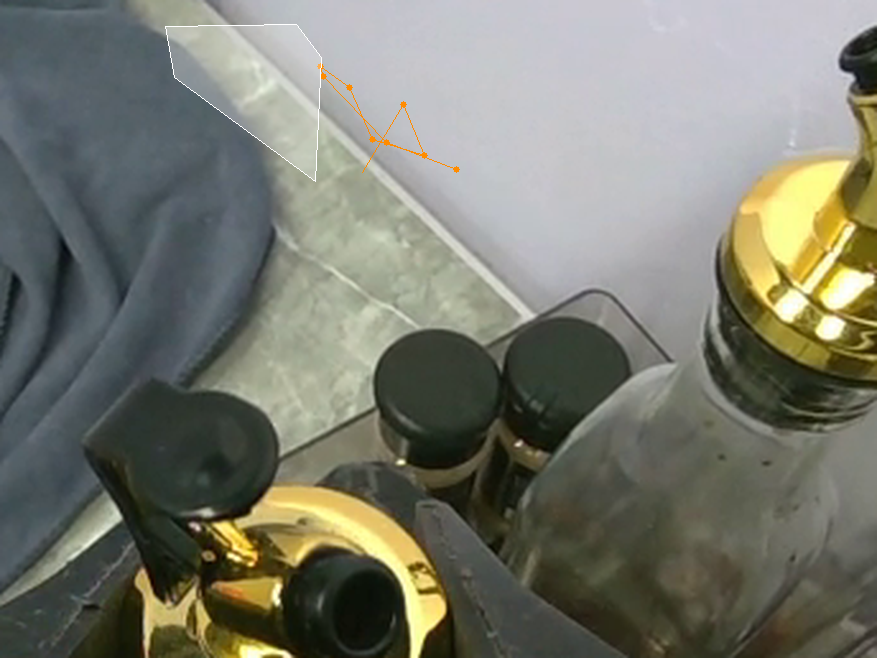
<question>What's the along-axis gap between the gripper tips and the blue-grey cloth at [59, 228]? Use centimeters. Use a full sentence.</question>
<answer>The blue-grey cloth at [59, 228] lies ahead of the gripper tips, along the gripper axis, by 27.2 cm.</answer>
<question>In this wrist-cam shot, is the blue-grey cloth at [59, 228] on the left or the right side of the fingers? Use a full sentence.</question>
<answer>Horizontally, the blue-grey cloth at [59, 228] is offset from the gripper to the left.</answer>
